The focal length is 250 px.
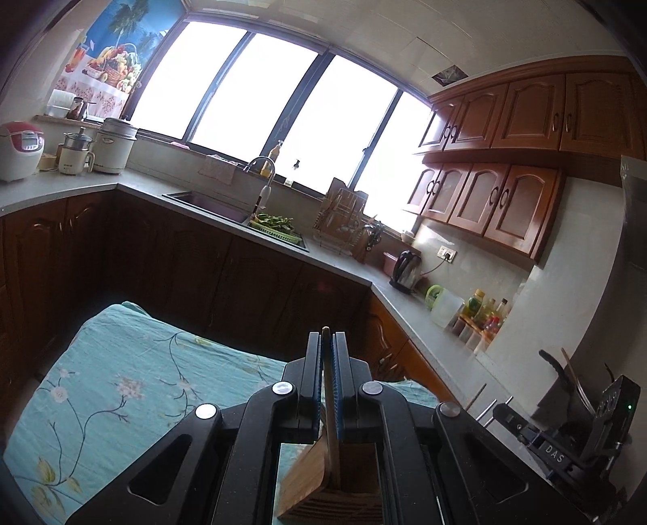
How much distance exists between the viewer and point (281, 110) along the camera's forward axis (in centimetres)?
160.1

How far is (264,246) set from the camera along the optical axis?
3.564 ft

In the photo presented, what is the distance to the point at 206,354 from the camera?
13.92 inches

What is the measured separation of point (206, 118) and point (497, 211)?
201.3 centimetres

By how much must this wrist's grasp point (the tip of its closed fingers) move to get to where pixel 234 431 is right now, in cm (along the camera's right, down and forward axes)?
(-2.7, 1.3, -6.7)

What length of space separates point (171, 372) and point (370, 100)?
2190 millimetres

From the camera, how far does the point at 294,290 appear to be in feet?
3.870

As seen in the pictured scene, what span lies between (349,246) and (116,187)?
1418 millimetres

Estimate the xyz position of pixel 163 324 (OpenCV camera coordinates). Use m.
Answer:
(-0.265, 0.082, 0.357)

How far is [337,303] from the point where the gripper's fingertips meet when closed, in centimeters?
112.4

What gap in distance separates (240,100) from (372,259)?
1572 millimetres

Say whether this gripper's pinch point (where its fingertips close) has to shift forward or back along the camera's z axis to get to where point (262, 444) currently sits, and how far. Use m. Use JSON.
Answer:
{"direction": "back", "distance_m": 0.075}

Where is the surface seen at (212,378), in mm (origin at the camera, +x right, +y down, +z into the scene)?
(-157, 146, 316)

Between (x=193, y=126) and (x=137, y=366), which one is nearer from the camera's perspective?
(x=137, y=366)

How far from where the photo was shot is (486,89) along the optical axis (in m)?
1.048

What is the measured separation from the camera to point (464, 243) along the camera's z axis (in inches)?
61.26

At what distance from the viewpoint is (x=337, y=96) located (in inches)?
64.97

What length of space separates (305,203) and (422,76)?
4.685 feet

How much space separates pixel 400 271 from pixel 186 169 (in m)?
1.567

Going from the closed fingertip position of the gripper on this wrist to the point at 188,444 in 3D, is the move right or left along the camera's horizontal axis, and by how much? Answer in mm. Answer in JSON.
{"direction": "left", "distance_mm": 39}

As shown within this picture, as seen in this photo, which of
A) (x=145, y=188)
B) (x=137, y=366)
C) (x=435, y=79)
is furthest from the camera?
(x=435, y=79)

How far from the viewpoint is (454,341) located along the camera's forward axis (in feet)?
3.250

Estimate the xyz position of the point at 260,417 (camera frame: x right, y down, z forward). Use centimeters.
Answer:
(-1.9, 4.2, 6.5)

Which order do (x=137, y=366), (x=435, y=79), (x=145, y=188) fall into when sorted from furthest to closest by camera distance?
(x=435, y=79), (x=145, y=188), (x=137, y=366)

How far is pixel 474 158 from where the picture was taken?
1232 mm

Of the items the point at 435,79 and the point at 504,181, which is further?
the point at 435,79
